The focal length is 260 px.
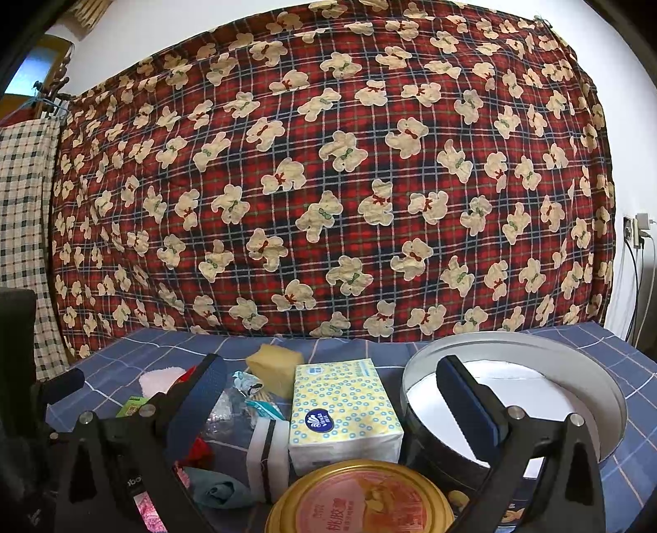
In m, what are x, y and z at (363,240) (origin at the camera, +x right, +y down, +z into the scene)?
(0.057, -0.043, 0.415)

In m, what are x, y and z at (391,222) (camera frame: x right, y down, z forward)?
(0.103, -0.073, 0.408)

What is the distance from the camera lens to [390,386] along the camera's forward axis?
1.005ft

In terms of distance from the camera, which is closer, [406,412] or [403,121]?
[406,412]

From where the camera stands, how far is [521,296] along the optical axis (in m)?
0.417

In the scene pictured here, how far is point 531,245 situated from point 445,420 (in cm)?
40.3

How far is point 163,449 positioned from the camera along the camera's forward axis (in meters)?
0.048

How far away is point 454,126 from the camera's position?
0.365m

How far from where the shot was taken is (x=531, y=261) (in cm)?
40.2

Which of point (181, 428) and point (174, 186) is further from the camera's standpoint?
point (174, 186)

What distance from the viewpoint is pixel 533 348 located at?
26.4 cm

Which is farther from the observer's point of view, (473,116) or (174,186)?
(174,186)

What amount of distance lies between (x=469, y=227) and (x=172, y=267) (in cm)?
57.5

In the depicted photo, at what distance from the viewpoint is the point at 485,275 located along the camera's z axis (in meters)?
0.423

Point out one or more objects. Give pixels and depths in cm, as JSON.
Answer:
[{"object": "empty round tin", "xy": [514, 383], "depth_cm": 25.4}, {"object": "tissue pack", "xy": [342, 408], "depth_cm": 19.8}]

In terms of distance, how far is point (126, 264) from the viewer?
18.92 inches

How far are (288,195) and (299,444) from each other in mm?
354

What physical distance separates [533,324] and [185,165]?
797mm
